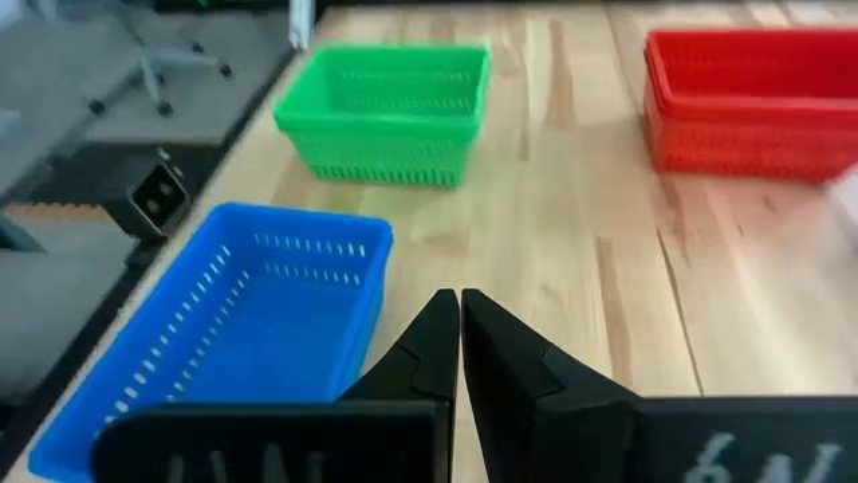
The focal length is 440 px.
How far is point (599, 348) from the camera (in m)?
0.257
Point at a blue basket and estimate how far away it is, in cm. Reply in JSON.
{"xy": [248, 329], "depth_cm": 27.5}
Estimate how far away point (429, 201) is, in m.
0.349
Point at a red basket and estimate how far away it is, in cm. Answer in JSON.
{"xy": [711, 79], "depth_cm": 37.2}
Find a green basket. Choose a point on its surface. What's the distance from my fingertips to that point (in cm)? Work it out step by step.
Where the fingertips would meet: at (467, 317), depth ≈ 10.9 cm
Green basket: at (380, 128), depth ≈ 30.5 cm
Forward = object depth - fingertip depth = 30.5 - 10.9 = 19.6 cm
Right of the fingertips ≈ -4.2 cm
Down from the fingertips ≈ -9.8 cm
Distance = √(forward² + right² + down²) = √(19.6² + (-4.2)² + (-9.8)²) = 22.3 cm
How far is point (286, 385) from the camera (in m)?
0.250
